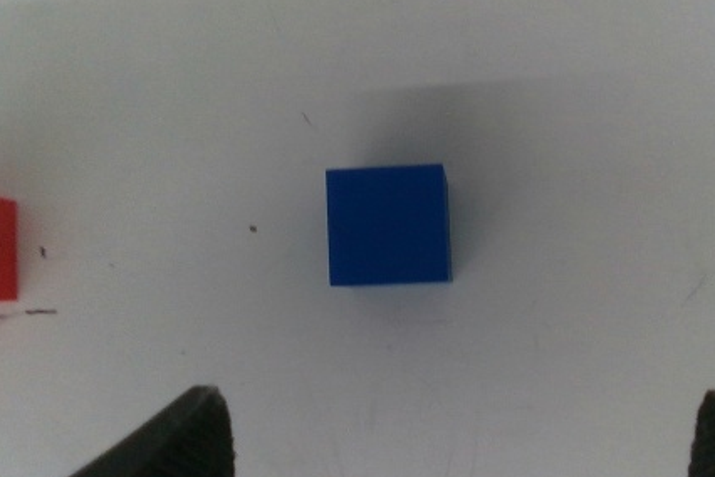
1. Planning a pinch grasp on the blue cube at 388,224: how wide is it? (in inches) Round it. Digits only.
2
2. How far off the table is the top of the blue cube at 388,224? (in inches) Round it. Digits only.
2
